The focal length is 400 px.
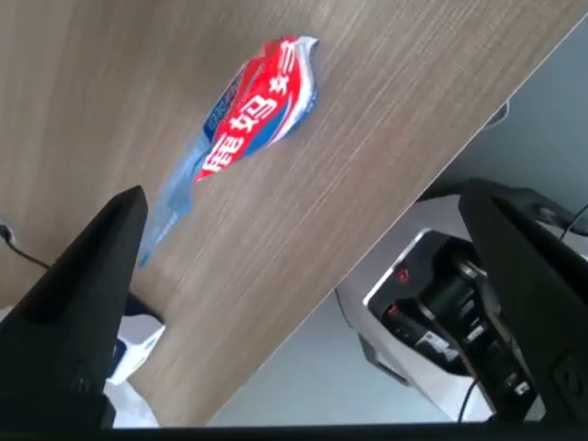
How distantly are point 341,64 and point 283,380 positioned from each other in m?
1.41

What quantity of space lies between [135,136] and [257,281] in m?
0.20

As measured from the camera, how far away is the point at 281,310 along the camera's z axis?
43.5cm

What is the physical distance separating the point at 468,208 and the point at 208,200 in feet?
1.04

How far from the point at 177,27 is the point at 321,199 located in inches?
7.91

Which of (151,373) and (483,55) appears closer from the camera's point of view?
(483,55)

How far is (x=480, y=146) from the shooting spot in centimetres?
99.5

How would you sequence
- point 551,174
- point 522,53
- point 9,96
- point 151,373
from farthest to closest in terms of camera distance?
point 551,174 → point 151,373 → point 9,96 → point 522,53

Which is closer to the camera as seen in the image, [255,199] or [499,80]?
[499,80]

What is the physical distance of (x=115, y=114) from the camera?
0.40m

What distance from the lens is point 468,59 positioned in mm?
300

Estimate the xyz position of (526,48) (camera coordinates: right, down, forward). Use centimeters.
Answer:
(16.1, -12.0, 28.7)

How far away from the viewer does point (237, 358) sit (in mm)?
482

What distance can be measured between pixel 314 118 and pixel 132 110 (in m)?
0.19

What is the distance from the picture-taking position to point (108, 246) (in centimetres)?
9.3

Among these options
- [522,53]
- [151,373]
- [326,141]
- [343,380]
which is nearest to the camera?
[522,53]

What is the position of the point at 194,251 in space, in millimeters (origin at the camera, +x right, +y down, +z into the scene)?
(-111, 35, 438)

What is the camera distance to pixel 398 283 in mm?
981

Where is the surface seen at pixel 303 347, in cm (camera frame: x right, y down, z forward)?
(3.1, 45.5, 143.7)

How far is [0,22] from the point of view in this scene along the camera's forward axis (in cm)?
39.9

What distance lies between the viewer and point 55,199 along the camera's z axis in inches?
18.57

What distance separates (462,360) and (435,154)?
32.22 inches
